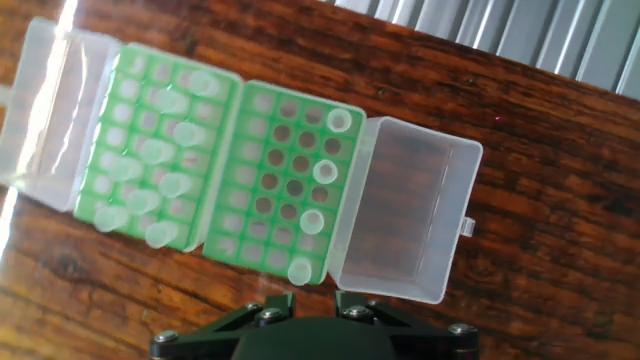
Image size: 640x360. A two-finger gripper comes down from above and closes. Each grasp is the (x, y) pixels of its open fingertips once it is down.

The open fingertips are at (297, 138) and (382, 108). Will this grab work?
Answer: Yes

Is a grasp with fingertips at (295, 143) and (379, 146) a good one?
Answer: No

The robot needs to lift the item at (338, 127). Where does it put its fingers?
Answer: [[310, 126], [367, 116]]

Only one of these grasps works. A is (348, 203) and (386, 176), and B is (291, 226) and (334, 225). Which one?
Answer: B

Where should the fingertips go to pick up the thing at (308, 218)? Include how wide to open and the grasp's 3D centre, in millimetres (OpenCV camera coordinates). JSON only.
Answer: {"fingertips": [[287, 208], [338, 232]], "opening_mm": 37, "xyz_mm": [-7, 29, 295]}

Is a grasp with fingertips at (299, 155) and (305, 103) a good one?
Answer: No

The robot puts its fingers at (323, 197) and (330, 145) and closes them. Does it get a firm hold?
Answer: Yes

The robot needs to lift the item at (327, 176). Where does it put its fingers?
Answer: [[306, 150], [345, 191]]

